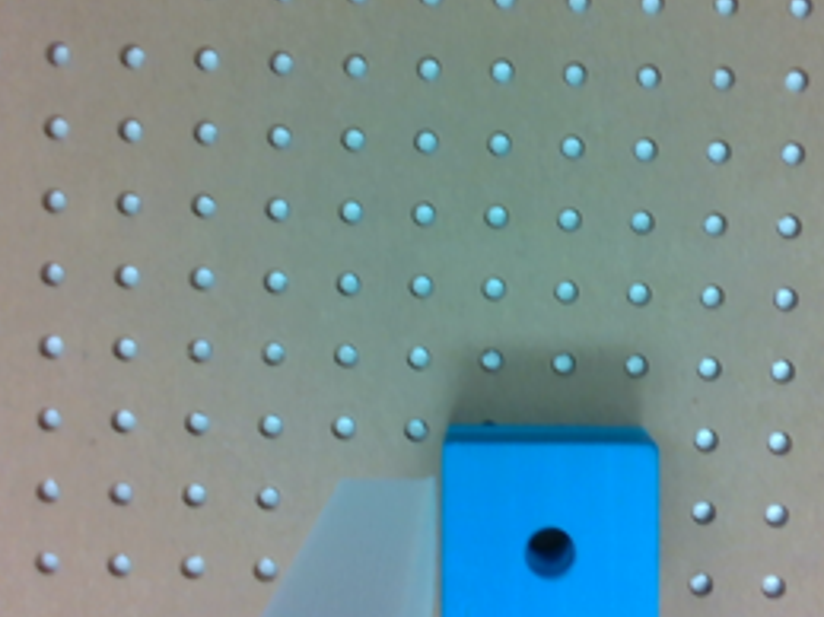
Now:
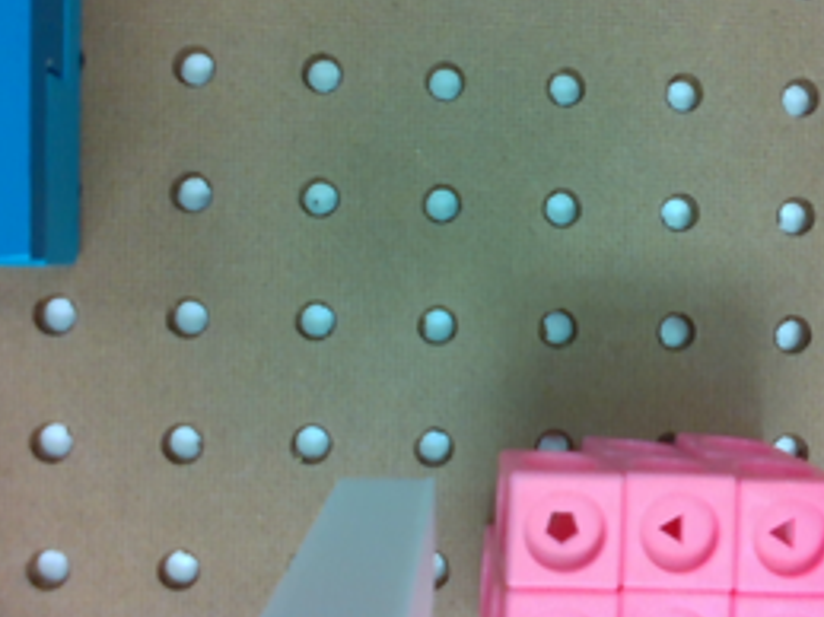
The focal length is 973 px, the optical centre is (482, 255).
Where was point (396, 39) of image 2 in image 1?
[820, 496]
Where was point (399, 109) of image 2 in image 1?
[822, 537]
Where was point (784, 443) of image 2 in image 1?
out of view
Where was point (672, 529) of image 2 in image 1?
out of view
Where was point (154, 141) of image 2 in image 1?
[681, 557]
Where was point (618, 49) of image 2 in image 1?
out of view
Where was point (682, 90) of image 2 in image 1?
out of view
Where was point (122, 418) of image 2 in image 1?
out of view
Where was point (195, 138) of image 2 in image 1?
[704, 555]
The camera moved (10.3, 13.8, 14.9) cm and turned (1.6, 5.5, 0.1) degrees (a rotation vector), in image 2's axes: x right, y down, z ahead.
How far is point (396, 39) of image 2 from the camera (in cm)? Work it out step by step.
Match in image 1: (820, 496)
Lens distortion: small
Without the rotation = (820, 496) rotated by (-1.6, -5.5, -0.1) degrees = (721, 517)
Parallax in y = 517 - 39 = 478 px
Pixels from centre = 517 - 255 = 262 px
Depth = (focal length * move down - pixels from centre * move ahead) / parallax = (973 * 13.8 - 262 * 14.9) / 478 = (13427.4 - 3903.8) / 478 = 9523.6 / 478 = 19.9 cm
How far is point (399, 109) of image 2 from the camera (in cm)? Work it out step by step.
Match in image 1: (822, 537)
Lens distortion: small
Without the rotation = (822, 537) rotated by (-1.6, -5.5, -0.1) degrees = (723, 558)
Parallax in y = 558 - 109 = 449 px
Pixels from centre = 558 - 255 = 303 px
Depth = (focal length * move down - pixels from centre * move ahead) / parallax = (973 * 13.8 - 303 * 14.9) / 449 = (13427.4 - 4514.7) / 449 = 8912.7 / 449 = 19.9 cm
